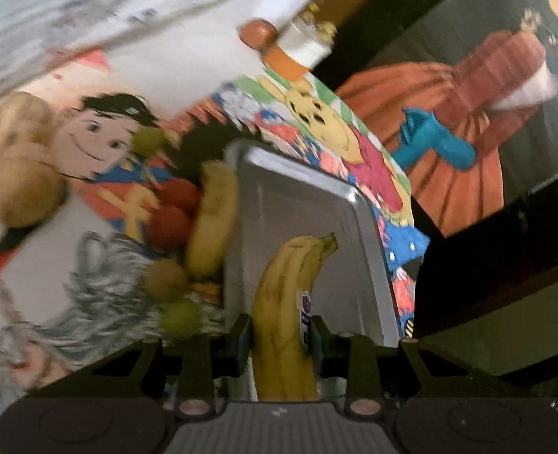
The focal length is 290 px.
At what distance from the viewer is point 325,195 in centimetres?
35.0

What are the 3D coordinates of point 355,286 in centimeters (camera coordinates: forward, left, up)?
(30.2, -8.3, -6.3)

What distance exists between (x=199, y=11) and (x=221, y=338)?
1.443 feet

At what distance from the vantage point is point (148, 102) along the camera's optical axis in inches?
10.05

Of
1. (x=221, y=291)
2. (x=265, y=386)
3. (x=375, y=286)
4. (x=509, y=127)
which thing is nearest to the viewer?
(x=265, y=386)

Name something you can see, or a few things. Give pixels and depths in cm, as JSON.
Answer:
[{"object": "cartoon-print cloth", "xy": [92, 144], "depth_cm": 19.6}, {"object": "grey metal tray", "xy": [297, 211], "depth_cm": 30.5}, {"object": "yellow banana", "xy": [289, 314], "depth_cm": 13.5}]

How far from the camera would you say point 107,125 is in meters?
0.21

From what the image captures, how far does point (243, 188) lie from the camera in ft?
0.91

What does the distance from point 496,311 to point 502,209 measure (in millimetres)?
327

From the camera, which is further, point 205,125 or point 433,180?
point 433,180

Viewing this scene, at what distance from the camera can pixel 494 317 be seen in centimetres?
65.9

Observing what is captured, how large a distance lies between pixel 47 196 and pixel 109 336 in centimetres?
9.1

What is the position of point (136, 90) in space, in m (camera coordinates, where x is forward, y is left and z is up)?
(0.253, 0.146, 0.145)

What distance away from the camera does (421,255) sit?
0.41 meters

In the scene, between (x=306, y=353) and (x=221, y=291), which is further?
(x=221, y=291)

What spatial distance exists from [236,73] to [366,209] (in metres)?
0.27

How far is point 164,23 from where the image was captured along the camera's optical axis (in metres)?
0.30

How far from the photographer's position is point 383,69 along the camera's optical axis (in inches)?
25.90
